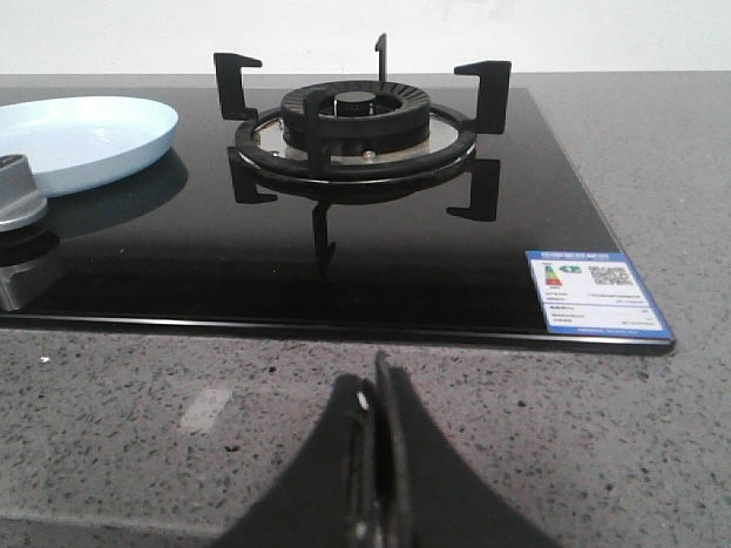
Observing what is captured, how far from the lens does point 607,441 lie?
190 mm

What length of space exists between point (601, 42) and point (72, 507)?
2.204 ft

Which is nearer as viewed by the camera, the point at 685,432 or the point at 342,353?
the point at 685,432

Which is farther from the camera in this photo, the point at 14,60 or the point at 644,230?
the point at 14,60

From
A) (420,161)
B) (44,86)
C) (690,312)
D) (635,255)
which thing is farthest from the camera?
(44,86)

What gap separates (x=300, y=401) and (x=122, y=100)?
0.38m

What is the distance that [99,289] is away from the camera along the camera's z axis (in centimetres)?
26.5

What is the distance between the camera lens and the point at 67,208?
0.34 metres

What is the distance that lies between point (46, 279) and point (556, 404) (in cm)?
23.1

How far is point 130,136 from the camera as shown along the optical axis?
1.470ft

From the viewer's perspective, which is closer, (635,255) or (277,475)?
(277,475)

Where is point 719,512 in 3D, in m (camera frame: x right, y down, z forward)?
(0.100, 0.067, 0.167)

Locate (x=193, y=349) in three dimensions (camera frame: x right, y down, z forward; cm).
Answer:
(-7.0, 3.0, 23.4)

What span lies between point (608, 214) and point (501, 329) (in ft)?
0.48

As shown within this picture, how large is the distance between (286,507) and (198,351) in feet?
0.56

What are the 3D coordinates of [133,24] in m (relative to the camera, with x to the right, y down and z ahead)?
(-0.272, -0.293, 0.673)

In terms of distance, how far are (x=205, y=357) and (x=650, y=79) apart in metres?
0.59

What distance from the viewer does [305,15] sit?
65.3 centimetres

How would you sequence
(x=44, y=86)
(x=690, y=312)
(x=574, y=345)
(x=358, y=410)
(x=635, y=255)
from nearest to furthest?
(x=358, y=410) → (x=574, y=345) → (x=690, y=312) → (x=635, y=255) → (x=44, y=86)

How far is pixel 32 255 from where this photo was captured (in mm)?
293

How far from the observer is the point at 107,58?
0.70m

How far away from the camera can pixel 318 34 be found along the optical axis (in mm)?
664

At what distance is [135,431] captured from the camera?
198 mm
